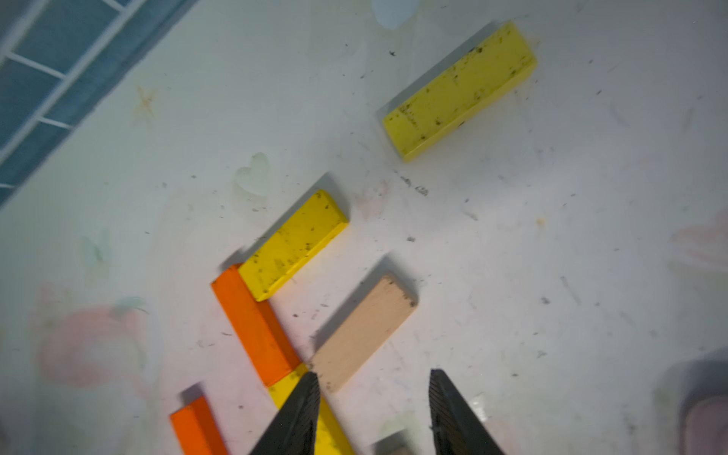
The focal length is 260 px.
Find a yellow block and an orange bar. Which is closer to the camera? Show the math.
Yellow block: pixel (499, 63), depth: about 15.4 cm
Orange bar: pixel (251, 316), depth: about 20.3 cm
Comparison: 15.4 < 20.3
Closer: yellow block
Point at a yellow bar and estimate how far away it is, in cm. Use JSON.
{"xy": [334, 441], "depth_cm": 18.5}
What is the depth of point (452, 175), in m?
0.176
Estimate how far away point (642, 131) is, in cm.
14.8
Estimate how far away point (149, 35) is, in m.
0.251
